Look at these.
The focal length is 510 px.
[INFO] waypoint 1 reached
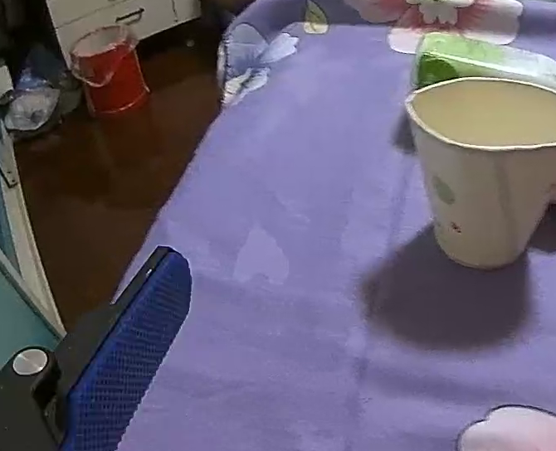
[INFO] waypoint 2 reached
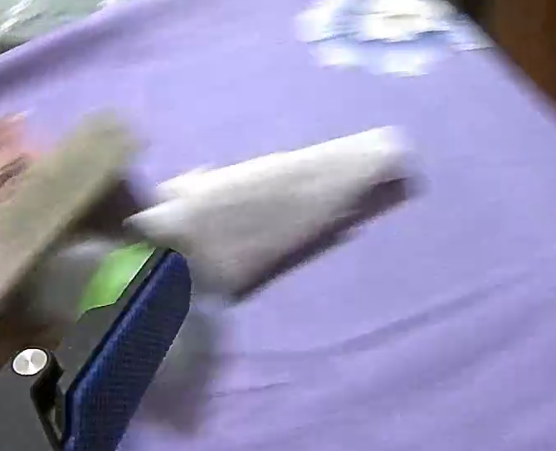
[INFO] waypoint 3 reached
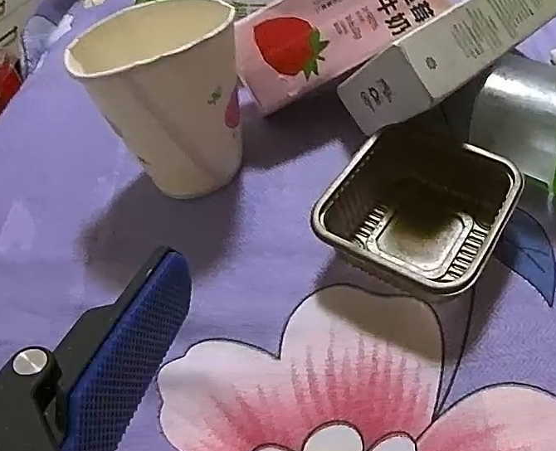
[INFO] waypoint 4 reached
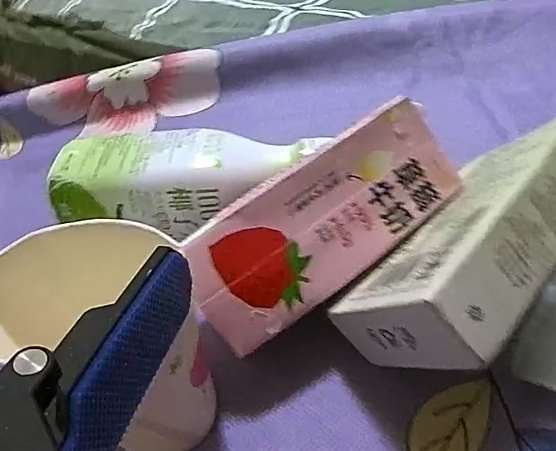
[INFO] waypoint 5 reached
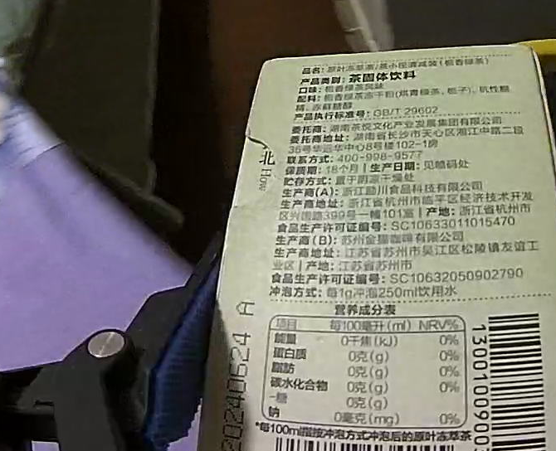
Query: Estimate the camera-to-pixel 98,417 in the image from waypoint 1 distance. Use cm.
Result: 8 centimeters, roughly.
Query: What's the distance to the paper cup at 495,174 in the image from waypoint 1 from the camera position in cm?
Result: It's 20 centimeters away.
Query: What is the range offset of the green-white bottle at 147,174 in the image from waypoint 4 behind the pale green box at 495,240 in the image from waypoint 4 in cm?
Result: 9 centimeters farther.
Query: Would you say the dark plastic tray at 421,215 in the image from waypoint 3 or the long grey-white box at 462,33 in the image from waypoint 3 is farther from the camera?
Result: The dark plastic tray sits farther back.
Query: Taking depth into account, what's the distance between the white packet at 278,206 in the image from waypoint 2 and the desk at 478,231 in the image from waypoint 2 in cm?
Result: Just about 10 centimeters.
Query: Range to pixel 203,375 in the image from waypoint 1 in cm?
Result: Depth: 24 centimeters.
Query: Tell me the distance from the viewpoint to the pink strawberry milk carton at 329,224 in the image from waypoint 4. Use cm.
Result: Its depth is about 20 centimeters.
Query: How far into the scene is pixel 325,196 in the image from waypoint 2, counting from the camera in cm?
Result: It's about 24 centimeters away.
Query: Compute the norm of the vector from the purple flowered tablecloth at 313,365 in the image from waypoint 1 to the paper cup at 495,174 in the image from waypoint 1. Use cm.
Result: It comes to 12 centimeters.
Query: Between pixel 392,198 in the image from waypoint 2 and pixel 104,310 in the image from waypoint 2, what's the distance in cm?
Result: About 19 centimeters apart.
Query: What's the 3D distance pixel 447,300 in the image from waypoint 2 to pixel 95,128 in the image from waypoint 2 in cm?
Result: They're about 18 centimeters apart.
